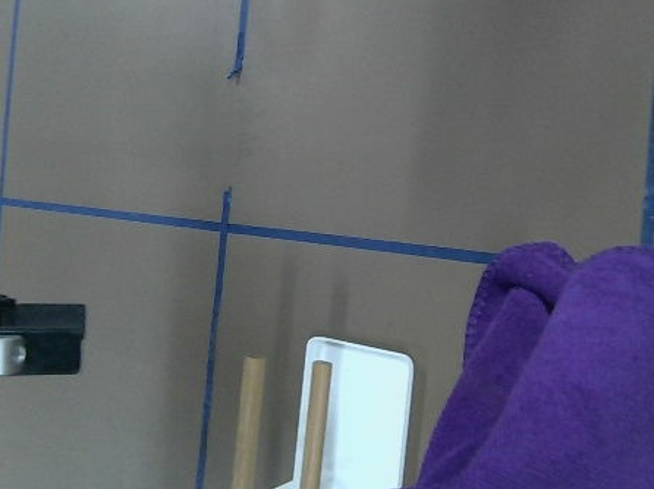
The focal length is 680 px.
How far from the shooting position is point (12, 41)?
0.975 m

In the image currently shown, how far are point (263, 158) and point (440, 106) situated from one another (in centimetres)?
20.3

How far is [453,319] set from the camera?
0.572 meters

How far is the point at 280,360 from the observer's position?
0.680 m

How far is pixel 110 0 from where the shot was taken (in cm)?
85.1

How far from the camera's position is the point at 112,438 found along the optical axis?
0.827 m

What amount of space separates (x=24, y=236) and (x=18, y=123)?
159 mm

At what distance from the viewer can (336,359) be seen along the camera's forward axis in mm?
637

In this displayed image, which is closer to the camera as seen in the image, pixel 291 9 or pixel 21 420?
pixel 291 9

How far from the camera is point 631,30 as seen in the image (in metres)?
0.498

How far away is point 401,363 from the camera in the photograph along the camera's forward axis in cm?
59.9

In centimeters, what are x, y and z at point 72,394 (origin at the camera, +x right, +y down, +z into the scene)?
(-32.5, 19.2, 87.6)

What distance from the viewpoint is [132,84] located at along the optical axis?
82.3cm

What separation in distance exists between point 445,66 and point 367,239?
0.168m

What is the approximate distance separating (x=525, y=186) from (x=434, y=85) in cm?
12.4

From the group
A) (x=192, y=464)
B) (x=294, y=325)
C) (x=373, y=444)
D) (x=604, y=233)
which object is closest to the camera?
(x=604, y=233)

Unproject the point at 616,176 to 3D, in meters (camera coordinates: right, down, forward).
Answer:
(0.217, -0.051, 0.501)

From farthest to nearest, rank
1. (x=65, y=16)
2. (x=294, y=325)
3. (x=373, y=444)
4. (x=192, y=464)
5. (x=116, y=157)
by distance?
(x=65, y=16) > (x=116, y=157) > (x=192, y=464) > (x=294, y=325) > (x=373, y=444)

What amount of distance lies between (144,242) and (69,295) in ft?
0.514

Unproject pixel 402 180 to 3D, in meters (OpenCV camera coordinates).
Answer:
(0.068, -0.057, 0.607)

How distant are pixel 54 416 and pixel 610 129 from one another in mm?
757

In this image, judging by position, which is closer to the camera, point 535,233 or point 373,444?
point 535,233
